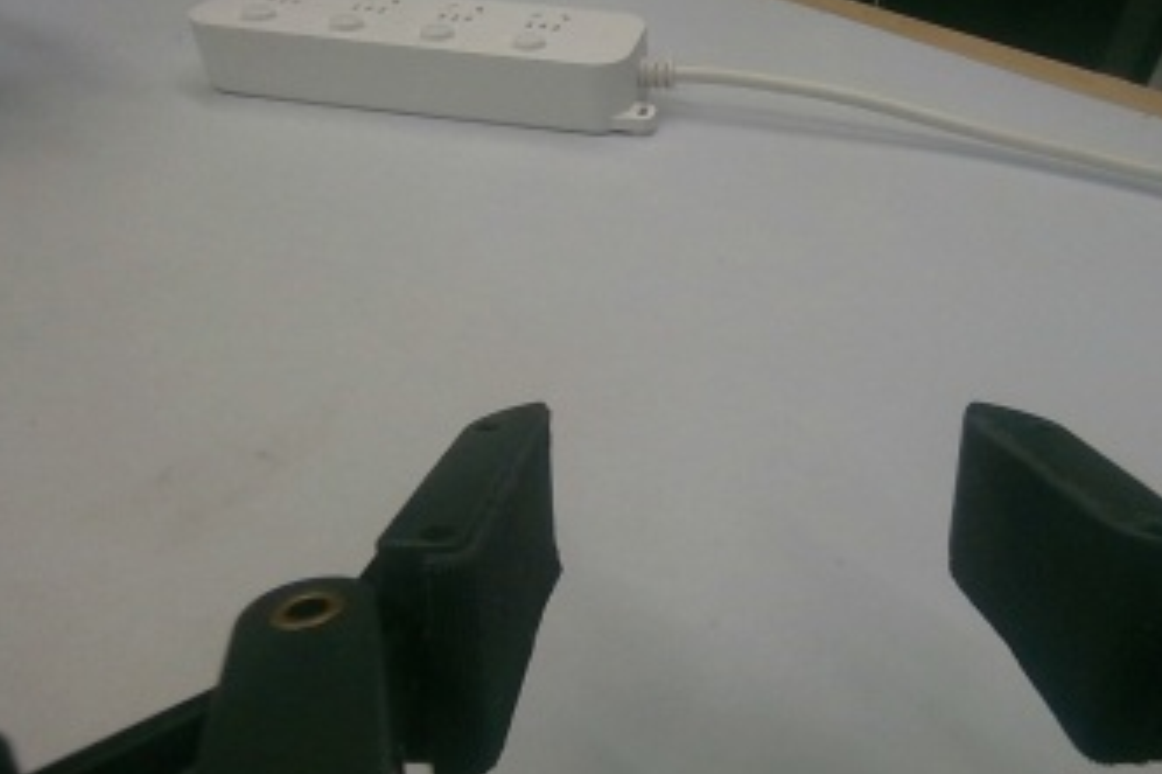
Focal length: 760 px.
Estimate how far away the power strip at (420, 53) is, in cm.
34.1
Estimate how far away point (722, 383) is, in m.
0.228
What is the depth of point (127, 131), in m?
0.327
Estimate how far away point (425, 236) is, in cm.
27.7
